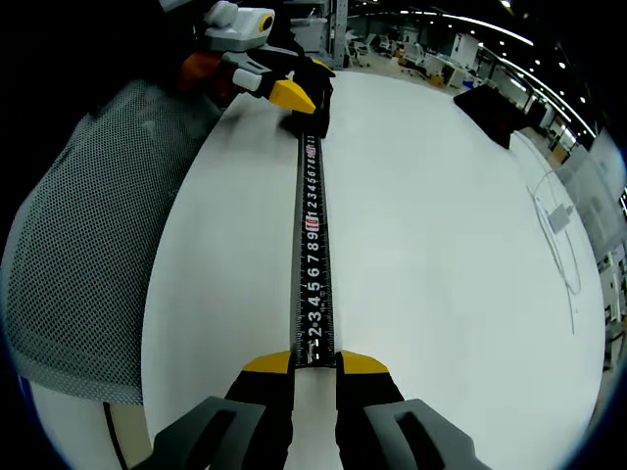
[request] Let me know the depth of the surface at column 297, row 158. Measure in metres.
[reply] Approximately 0.205 metres
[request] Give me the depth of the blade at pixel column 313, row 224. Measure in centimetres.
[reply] Approximately 16.1 centimetres
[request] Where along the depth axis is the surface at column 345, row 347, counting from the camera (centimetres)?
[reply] Approximately 12.7 centimetres
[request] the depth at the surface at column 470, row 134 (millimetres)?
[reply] Approximately 260 millimetres
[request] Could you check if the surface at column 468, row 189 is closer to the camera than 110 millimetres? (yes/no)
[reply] No
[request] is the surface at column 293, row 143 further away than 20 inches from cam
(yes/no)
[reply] No
